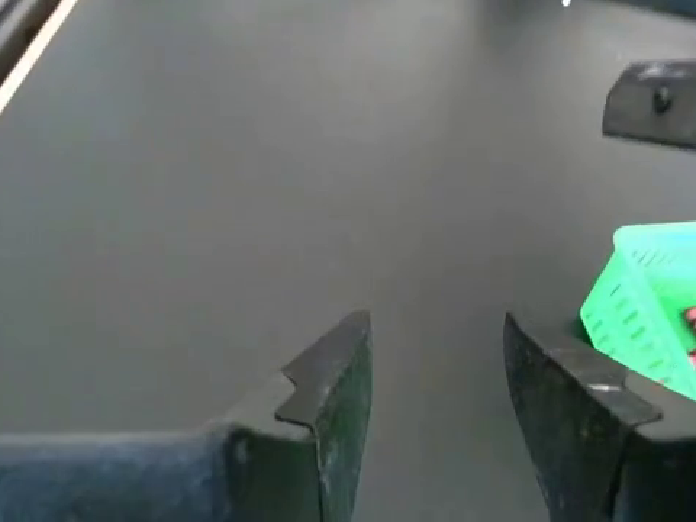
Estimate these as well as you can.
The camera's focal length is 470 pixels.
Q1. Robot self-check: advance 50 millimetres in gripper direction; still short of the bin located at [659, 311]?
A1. yes

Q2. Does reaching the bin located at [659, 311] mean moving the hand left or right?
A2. right

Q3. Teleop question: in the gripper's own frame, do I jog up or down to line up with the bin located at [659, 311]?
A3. down

